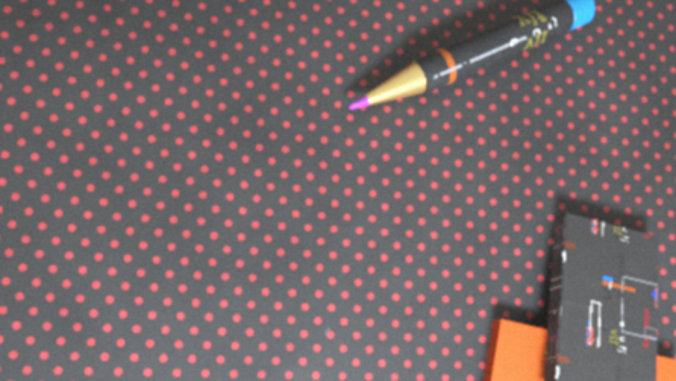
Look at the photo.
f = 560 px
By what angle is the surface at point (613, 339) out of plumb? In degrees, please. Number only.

81

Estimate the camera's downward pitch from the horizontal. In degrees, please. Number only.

74

